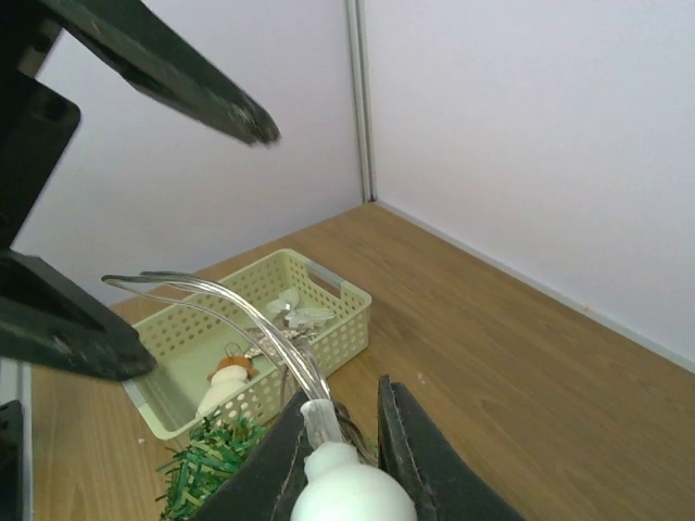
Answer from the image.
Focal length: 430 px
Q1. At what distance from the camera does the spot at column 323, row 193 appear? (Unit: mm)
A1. ~964mm.

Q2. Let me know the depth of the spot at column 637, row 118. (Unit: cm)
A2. ~48.6cm.

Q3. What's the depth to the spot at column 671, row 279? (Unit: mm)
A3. ~523mm.

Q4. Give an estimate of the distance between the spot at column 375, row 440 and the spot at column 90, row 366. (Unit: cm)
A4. ~6.1cm.

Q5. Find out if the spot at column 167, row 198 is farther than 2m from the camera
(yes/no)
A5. No.

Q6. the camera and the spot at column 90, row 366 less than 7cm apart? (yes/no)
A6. No.

